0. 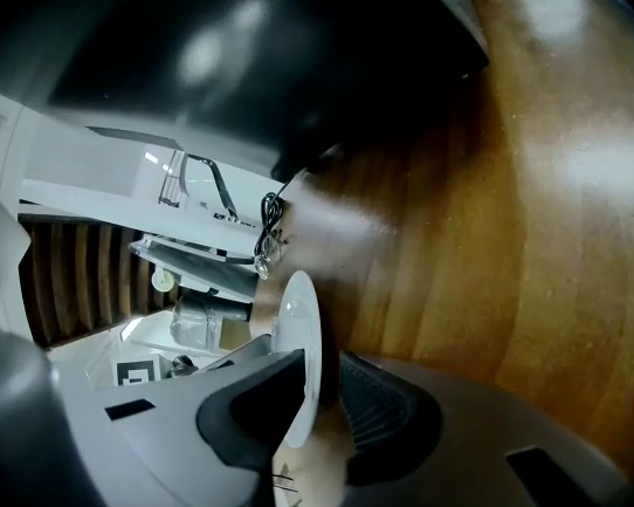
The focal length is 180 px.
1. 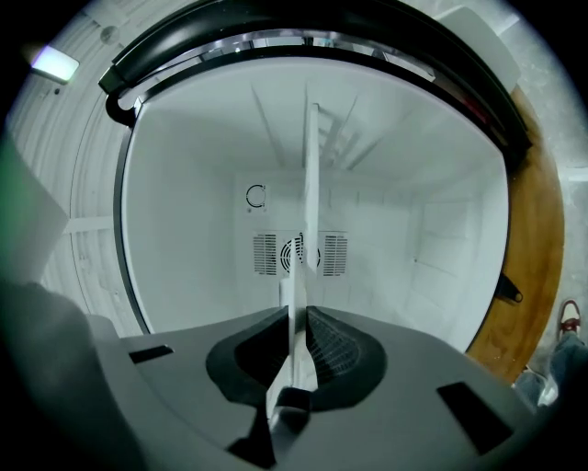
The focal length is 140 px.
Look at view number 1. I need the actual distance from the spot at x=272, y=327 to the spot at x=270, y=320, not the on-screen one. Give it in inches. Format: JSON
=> {"value_in": 0.2}
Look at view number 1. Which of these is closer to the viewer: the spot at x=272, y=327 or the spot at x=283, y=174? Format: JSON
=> {"value": "spot at x=272, y=327"}
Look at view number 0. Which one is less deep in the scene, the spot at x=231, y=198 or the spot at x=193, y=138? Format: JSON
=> {"value": "spot at x=193, y=138"}
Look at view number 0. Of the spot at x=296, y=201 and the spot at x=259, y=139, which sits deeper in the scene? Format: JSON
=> {"value": "spot at x=296, y=201"}
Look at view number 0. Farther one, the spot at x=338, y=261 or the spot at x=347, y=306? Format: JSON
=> {"value": "spot at x=338, y=261"}
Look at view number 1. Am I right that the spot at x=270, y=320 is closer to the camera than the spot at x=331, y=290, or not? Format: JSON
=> {"value": true}
